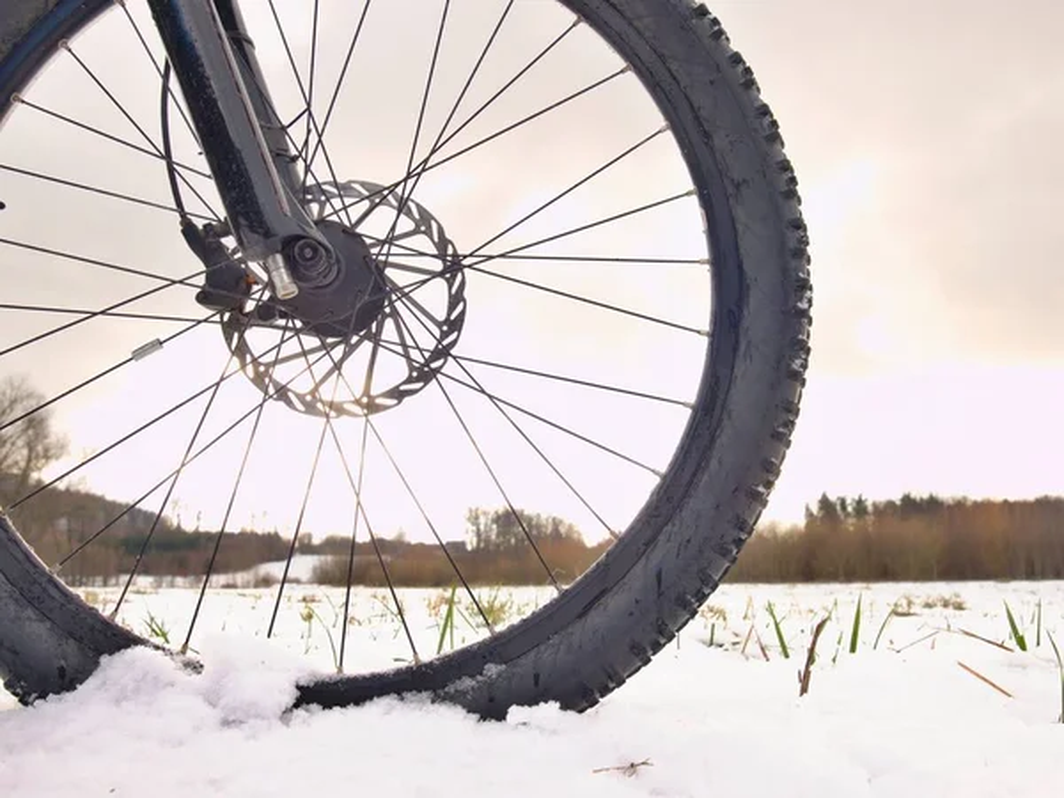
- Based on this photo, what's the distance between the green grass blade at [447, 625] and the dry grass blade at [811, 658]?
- 18.3 in
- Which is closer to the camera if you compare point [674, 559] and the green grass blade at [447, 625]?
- point [674, 559]
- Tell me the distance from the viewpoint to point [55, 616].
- 33.8 in
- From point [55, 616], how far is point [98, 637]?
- 1.6 in
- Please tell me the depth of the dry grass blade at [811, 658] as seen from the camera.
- 35.0 in
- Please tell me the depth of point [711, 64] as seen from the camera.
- 33.0 in
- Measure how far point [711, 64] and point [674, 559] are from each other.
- 14.8 in
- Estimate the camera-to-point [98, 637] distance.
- 33.6 in
